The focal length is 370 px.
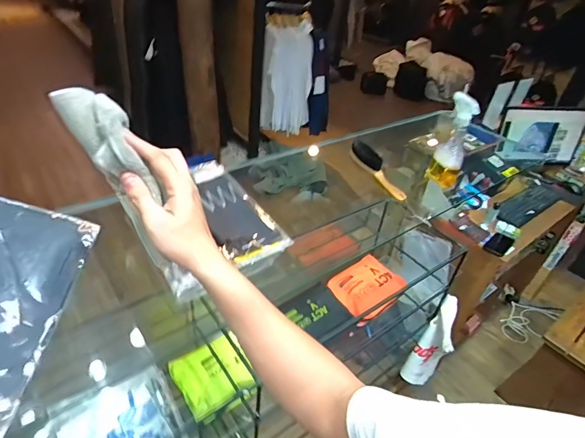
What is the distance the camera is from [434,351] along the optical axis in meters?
1.420

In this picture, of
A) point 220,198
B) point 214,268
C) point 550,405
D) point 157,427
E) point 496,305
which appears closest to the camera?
point 214,268

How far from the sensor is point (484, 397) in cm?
171.7

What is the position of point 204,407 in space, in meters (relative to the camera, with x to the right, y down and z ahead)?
(-0.237, 0.512, 1.012)

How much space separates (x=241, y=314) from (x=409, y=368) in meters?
1.263

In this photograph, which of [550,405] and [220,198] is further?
[550,405]

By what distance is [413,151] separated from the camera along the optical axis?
1535 millimetres

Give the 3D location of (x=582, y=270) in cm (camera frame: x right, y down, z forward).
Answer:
(180.7, 32.3, 232.5)

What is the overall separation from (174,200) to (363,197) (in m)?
2.467

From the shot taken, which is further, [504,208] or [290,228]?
[290,228]

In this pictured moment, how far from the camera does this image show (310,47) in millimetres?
2642

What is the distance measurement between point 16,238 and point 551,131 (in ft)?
6.304

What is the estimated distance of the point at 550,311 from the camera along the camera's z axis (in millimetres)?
2057

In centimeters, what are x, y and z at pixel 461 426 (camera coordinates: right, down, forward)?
(14.2, 17.4, 31.3)

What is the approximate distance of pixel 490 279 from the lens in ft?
4.881

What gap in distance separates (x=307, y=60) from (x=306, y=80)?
5.69 inches

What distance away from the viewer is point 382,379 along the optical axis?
1770mm

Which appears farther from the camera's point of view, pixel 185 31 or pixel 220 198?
pixel 185 31

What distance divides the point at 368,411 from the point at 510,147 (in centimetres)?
158.2

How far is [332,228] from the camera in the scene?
170.7cm

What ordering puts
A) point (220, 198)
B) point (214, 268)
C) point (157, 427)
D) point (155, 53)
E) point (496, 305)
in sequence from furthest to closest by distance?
1. point (155, 53)
2. point (496, 305)
3. point (157, 427)
4. point (220, 198)
5. point (214, 268)

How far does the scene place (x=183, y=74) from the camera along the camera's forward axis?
2.434m

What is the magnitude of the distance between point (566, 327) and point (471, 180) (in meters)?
0.706
